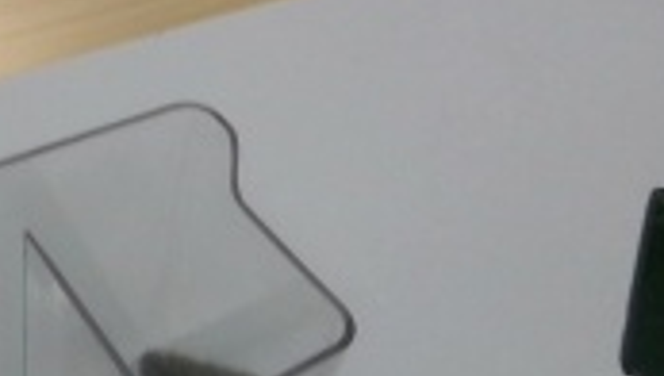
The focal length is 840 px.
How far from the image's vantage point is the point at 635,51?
18.06 inches

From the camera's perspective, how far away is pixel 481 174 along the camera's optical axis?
0.352 m

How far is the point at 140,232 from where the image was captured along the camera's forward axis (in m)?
0.184

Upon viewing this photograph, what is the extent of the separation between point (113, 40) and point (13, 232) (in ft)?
0.827

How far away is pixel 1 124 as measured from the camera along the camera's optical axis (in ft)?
0.984

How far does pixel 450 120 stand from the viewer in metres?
0.375

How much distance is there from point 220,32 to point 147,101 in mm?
66

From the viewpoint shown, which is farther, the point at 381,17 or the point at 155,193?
the point at 381,17

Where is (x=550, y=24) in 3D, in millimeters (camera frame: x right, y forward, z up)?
(111, 459, 85)

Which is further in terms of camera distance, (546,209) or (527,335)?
(546,209)

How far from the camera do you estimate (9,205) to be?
15.7 centimetres

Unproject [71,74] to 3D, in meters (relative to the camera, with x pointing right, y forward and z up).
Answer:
(-0.109, 0.333, 0.047)

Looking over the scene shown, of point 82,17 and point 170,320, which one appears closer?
point 170,320

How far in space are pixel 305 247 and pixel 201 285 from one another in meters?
0.103

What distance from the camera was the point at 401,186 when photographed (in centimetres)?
33.4

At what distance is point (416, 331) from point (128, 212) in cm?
13.2

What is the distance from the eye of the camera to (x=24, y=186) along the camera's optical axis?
6.18 inches
